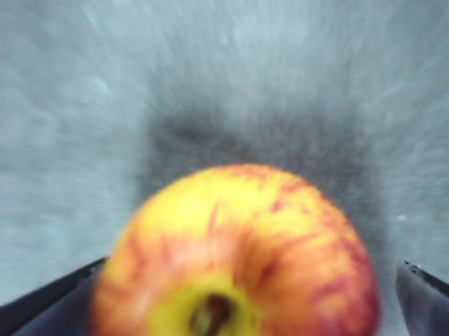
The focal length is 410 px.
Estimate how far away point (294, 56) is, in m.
0.16
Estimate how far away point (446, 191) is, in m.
0.15
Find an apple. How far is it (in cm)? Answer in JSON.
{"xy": [235, 287], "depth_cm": 8.8}
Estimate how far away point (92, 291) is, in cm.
10.4
